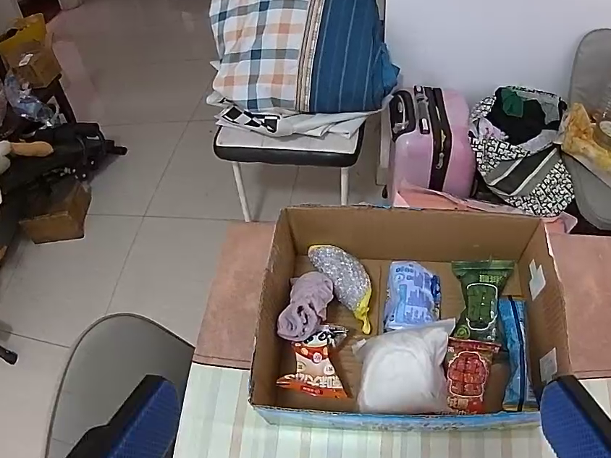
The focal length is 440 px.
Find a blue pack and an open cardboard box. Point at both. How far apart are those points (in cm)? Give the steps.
Blue pack: at (411, 302), depth ≈ 55.4 cm
Open cardboard box: at (281, 255), depth ≈ 55.7 cm
Difference across the image ≈ 17.4 cm
Depth difference = 55.7 - 55.4 = 0.3 cm
Straight-line distance = √(difference across the image² + depth difference²) = √(17.4² + 0.3²) = 17.4 cm
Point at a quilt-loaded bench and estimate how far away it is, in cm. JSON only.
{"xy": [297, 32], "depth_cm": 111.8}
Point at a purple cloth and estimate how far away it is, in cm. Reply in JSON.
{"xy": [303, 308], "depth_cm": 51.4}
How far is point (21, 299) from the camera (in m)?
1.422
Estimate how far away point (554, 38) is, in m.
1.127
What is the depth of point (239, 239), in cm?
67.1
